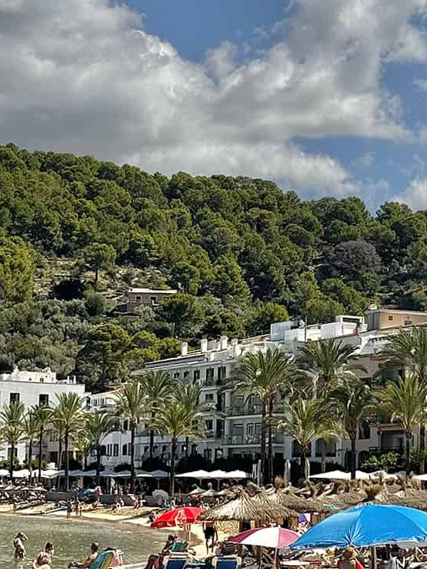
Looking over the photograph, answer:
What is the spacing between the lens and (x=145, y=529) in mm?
57301

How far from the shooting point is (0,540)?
155ft

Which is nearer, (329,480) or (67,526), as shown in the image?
(329,480)

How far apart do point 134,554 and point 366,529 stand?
26.5 m

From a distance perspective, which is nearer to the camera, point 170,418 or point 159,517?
point 159,517

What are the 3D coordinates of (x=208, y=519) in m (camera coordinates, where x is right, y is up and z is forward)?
(-0.09, -4.55, 21.84)

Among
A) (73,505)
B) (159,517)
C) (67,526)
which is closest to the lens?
(159,517)

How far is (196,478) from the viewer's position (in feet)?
231

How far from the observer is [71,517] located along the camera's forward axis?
67.6 m

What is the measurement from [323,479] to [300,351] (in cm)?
2510

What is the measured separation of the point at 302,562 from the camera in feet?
82.3

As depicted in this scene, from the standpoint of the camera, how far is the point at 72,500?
2905 inches

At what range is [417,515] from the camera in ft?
43.0

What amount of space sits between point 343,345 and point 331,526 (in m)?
56.0

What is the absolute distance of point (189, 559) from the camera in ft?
84.0

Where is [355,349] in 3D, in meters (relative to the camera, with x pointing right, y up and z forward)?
(8.85, -4.09, 70.03)

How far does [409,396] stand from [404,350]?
5307 mm

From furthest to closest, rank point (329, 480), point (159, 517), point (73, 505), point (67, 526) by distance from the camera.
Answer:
point (73, 505), point (67, 526), point (329, 480), point (159, 517)

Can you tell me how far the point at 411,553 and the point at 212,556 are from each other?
4.74 metres

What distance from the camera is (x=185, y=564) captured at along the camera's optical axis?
22888mm

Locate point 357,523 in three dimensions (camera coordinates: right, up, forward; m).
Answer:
(1.64, -2.73, 12.78)

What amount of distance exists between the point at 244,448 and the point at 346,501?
170 ft
